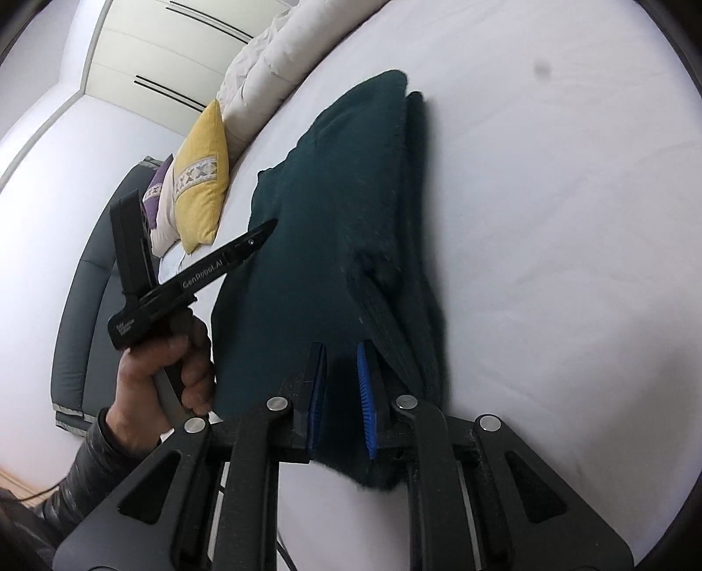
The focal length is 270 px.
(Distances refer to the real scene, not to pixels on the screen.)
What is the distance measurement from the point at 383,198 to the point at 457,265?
0.047m

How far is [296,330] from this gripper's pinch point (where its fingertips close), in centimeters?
4.6

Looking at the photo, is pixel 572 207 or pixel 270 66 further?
pixel 270 66

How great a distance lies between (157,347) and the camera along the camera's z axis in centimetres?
16.8

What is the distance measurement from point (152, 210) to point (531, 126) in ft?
5.656

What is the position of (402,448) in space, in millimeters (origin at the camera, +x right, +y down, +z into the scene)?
(15, 42, 63)

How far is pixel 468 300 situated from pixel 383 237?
0.147 feet

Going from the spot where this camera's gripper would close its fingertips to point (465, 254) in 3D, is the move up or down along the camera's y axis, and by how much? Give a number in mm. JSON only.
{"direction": "up", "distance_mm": 51}

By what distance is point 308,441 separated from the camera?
64mm

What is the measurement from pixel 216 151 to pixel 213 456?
0.864m

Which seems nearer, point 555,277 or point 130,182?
point 555,277

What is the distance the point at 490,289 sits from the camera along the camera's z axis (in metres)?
0.087

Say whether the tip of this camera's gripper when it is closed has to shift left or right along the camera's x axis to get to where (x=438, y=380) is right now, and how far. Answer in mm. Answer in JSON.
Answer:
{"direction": "right", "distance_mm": 32}

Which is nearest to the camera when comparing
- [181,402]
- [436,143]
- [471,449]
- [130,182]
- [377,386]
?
[471,449]

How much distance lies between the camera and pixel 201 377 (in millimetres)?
194

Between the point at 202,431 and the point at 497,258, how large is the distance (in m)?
0.111

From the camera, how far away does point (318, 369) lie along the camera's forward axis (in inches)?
3.85

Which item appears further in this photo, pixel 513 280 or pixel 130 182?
pixel 130 182

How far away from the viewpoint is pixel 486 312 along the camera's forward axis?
0.086 metres

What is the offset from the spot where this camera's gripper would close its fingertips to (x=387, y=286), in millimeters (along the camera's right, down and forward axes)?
(16, -39, -18)

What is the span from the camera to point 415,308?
10.5 cm

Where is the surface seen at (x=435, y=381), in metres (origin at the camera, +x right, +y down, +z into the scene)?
(0.032, 0.032, 0.092)

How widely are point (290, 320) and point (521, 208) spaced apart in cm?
13.9

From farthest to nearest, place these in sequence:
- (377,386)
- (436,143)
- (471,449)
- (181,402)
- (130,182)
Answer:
(130,182)
(181,402)
(436,143)
(377,386)
(471,449)

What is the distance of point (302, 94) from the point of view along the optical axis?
1.417 ft

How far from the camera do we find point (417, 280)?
0.359 feet

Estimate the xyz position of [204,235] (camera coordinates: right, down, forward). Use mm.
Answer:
(-423, -167, 717)
